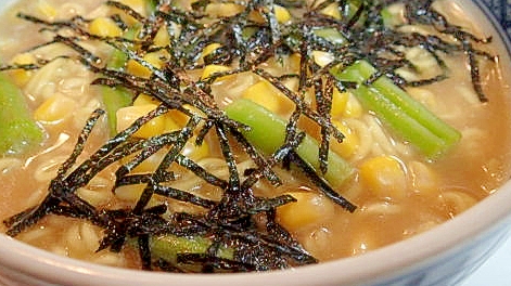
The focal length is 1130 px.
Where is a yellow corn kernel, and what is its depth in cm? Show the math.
Position in the image: (148, 127)
Opposite edges: (116, 115), (178, 127)
Apparent size = √((178 - 116)² + (127 - 115)²) = 63 px
Physical size ≈ 1.4 cm
Depth = focal length · physical size / apparent size = 1130 · 1.4 / 63 = 25.1 cm
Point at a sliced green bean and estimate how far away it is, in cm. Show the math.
Position in the image: (276, 138)
Opposite edges: (228, 105), (348, 177)
Apparent size = √((348 - 228)² + (177 - 105)²) = 140 px
Physical size ≈ 3.1 cm
Depth = focal length · physical size / apparent size = 1130 · 3.1 / 140 = 25.0 cm
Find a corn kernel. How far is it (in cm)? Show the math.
Position in the image: (304, 210)
Opposite edges: (277, 218), (331, 203)
Apparent size = √((331 - 277)² + (218 - 203)²) = 56 px
Physical size ≈ 1.2 cm
Depth = focal length · physical size / apparent size = 1130 · 1.2 / 56 = 24.2 cm
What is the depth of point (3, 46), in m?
0.294
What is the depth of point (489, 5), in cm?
28.7
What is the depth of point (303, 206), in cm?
24.0
